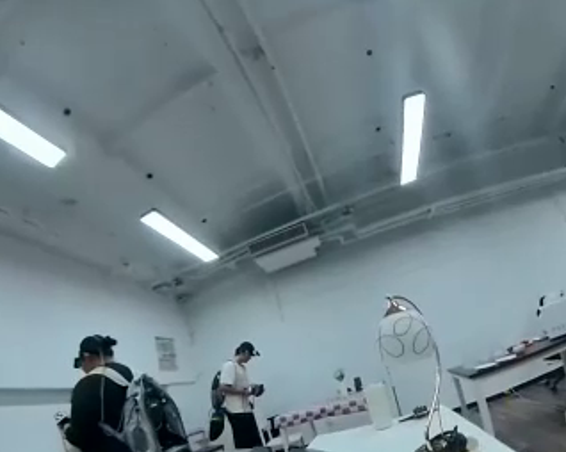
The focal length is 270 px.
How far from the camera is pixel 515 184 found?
11.109 feet

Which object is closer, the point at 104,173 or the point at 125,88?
the point at 125,88

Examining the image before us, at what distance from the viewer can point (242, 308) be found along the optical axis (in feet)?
14.049

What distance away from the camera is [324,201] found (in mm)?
4132

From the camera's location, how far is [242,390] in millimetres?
2623

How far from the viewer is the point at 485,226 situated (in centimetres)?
372.6

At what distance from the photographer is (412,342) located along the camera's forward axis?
0.447m

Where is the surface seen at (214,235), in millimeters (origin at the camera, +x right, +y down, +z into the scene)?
(-1006, 120, 3977)

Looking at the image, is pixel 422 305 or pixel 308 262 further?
pixel 308 262

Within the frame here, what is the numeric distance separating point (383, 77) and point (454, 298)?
2981mm

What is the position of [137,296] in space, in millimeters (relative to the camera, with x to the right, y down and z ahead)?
(-2177, 941, 3650)

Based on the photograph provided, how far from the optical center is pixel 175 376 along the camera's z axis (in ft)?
11.517

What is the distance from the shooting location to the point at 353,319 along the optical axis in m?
3.707

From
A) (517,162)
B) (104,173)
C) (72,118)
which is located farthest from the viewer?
(517,162)

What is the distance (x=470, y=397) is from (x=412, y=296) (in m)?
1.682

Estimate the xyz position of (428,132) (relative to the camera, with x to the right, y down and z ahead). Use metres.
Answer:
(1.993, -1.405, 3.672)

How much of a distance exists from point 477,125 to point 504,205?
1.316m

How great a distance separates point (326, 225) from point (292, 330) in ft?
5.456

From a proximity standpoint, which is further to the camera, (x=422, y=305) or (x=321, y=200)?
(x=321, y=200)

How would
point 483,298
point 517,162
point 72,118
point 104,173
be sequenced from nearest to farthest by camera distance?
point 72,118 → point 104,173 → point 483,298 → point 517,162

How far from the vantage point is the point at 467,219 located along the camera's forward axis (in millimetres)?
3866

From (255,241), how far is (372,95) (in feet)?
7.487

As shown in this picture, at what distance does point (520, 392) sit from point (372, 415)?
11.194ft
